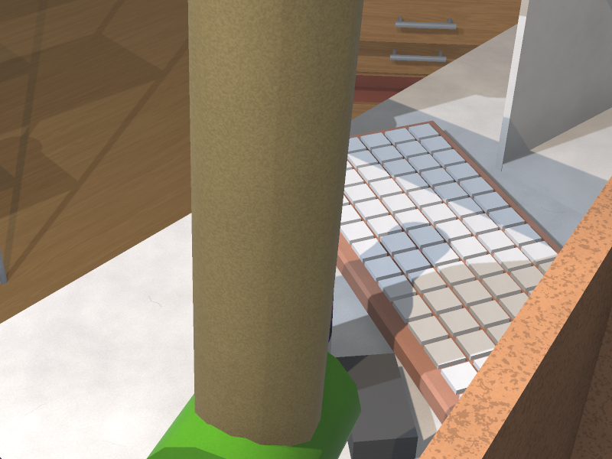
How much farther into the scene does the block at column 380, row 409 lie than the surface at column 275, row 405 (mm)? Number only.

171

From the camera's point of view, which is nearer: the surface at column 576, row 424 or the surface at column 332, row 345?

surface at column 576, row 424

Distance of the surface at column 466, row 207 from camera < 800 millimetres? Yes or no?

Yes

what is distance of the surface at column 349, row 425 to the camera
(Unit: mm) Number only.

336

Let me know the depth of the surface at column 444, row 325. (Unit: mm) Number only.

512

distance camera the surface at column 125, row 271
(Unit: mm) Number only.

569

